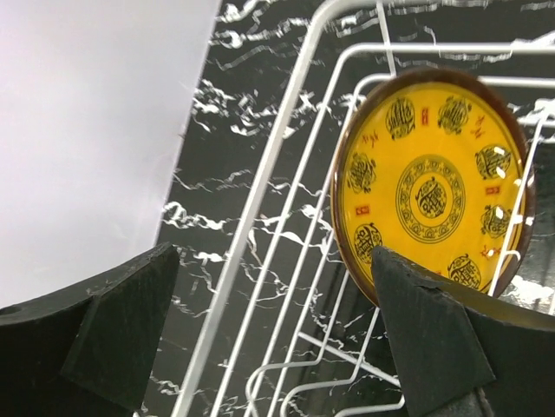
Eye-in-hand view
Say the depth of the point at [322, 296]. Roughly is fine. 28 cm
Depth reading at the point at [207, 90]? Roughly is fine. 40 cm
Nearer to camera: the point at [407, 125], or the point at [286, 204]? The point at [407, 125]
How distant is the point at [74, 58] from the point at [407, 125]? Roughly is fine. 28 cm
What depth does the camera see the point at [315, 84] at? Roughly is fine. 33 cm
